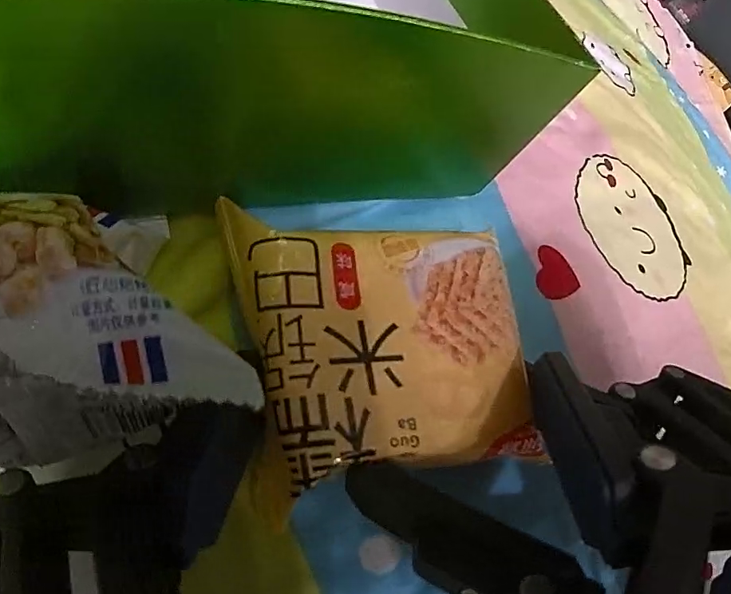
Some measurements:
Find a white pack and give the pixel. (x=41, y=338)
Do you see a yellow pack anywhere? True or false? True.
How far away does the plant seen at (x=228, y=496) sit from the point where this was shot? I'd need a view that shows the plant, and this one doesn't.
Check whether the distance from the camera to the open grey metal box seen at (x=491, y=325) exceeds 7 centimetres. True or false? I don't see an open grey metal box.
